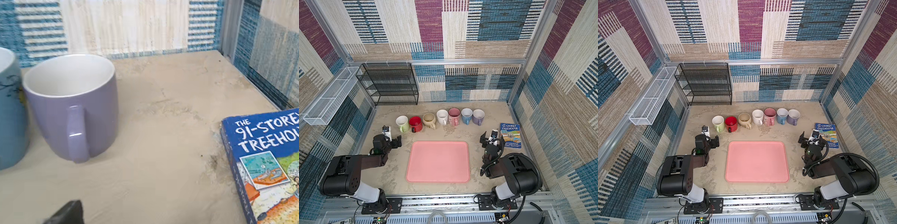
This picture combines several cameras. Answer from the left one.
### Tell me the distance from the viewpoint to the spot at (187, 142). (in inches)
11.7 in

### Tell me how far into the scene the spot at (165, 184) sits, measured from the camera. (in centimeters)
25.4 cm

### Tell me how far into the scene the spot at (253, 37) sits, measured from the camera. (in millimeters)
456 mm

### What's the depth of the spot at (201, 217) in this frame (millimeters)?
223 mm

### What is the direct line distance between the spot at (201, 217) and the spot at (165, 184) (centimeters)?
4.9 cm

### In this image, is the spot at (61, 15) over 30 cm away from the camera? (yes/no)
yes

